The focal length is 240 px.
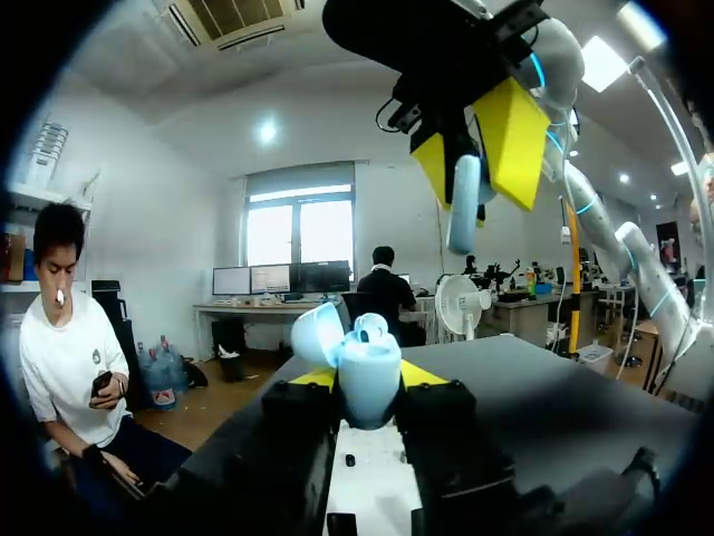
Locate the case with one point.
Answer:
[368, 379]

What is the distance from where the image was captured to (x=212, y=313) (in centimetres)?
250.0

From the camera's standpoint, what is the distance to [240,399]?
1.506 m

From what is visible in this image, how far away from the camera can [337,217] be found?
307.1cm

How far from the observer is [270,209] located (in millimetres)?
3115

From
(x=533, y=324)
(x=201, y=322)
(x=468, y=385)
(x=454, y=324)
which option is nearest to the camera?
(x=468, y=385)

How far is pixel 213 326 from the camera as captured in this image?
243.1cm

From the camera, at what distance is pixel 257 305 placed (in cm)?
214.8

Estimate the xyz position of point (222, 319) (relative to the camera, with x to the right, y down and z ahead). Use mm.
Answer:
(-1884, 607, 2597)

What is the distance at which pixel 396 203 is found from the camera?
2942 millimetres

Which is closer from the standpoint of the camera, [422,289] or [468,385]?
[468,385]

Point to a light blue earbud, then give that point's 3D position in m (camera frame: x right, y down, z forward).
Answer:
(463, 203), at (0.027, -0.020, 0.061)

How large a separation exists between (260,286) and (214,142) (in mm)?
1897

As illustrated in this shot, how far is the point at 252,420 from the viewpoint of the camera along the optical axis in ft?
0.913

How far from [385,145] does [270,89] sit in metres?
1.638

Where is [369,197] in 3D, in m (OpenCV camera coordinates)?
(0.031, -1.000, 2.980)

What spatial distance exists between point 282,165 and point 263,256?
4.301ft

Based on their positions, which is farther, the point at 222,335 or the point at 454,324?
the point at 222,335

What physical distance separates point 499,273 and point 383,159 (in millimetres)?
2180
